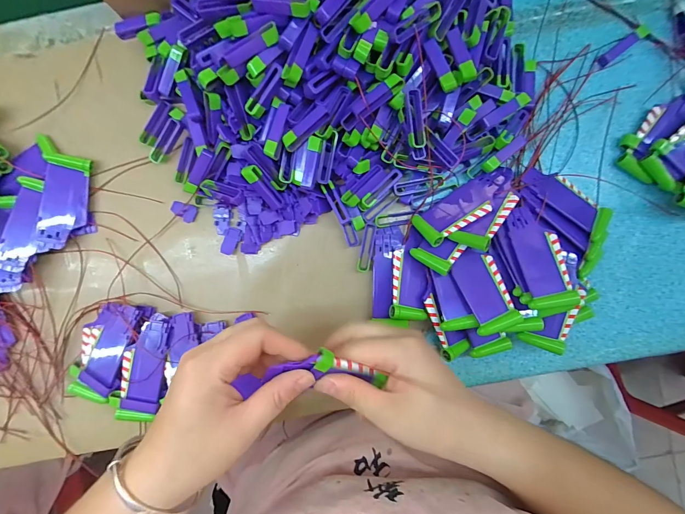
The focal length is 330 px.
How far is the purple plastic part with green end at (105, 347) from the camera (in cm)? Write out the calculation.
Endpoints: (119, 303), (86, 398)
Actual span ≈ 9.6 cm
Span in pixels = √((119 - 86)² + (398 - 303)²) = 101 px
Distance from the camera = focal length · actual span / span in pixels = 330 · 9.6 / 101 = 31.4 cm
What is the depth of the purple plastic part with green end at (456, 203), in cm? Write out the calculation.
Endpoints: (419, 233), (512, 175)
Actual span ≈ 10.1 cm
Span in pixels = √((512 - 419)² + (233 - 175)²) = 110 px
Distance from the camera = focal length · actual span / span in pixels = 330 · 10.1 / 110 = 30.3 cm
